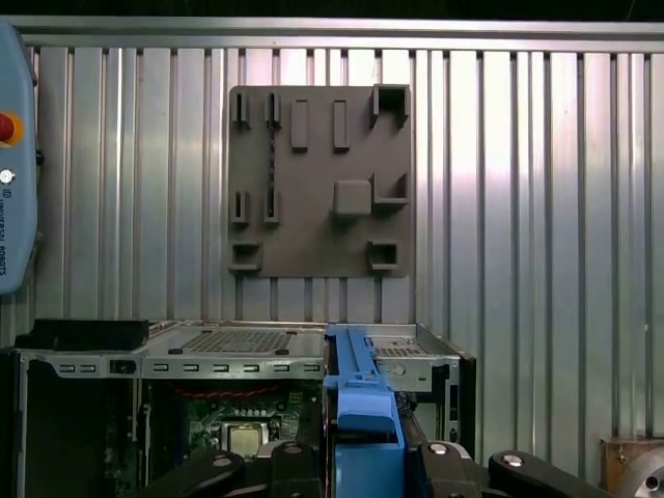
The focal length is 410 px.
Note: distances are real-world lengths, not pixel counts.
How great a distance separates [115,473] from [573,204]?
0.601 meters

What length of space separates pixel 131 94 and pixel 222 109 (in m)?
0.108

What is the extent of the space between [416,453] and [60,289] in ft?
1.592

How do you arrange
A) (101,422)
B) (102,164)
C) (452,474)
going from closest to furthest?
(452,474) < (101,422) < (102,164)

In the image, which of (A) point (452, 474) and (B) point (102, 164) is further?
(B) point (102, 164)

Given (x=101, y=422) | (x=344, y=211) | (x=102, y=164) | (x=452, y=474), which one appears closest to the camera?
(x=452, y=474)

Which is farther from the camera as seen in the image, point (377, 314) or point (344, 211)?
point (377, 314)

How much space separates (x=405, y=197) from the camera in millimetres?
431

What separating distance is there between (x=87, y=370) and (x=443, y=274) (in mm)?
359

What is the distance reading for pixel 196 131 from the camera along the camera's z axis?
1.547 feet

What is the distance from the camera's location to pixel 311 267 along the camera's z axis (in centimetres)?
46.4

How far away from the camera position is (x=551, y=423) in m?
0.471

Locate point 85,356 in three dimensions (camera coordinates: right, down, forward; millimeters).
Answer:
(-180, 75, 296)

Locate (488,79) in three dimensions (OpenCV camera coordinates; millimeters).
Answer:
(183, -204, 477)

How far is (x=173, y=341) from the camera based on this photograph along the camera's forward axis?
0.349 m

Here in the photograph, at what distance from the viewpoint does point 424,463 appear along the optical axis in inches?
4.03

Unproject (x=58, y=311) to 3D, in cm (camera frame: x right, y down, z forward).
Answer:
(-31.3, 6.6, 46.4)

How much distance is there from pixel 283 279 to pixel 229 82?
0.236m

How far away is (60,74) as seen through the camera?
0.471 metres

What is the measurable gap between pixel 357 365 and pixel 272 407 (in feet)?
1.027

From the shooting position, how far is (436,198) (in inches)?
18.66

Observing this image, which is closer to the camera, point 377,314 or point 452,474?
point 452,474

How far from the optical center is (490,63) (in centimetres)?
47.8
